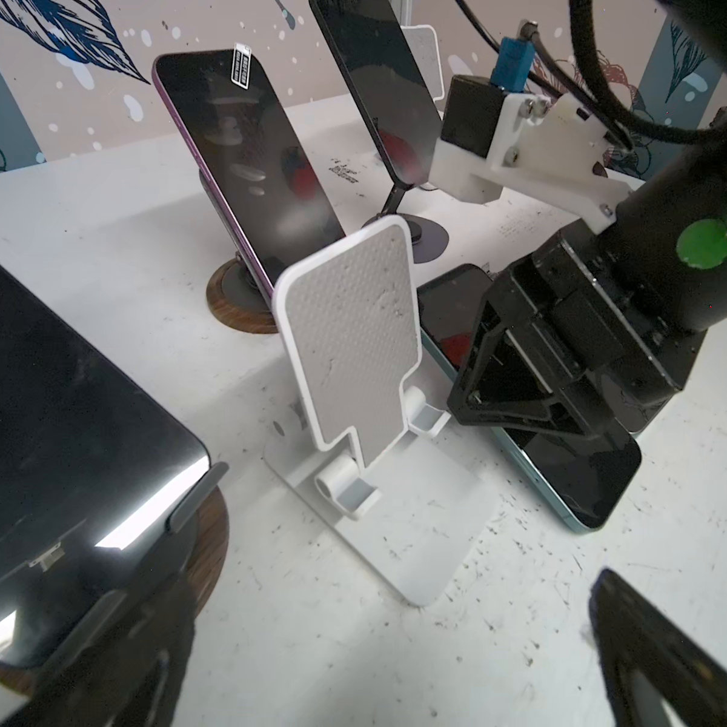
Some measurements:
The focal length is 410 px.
<question>Hey, is the teal-edged phone seen at (x=578, y=466) within 10 cm of your fingertips right now? (Y/N)</question>
<answer>N</answer>
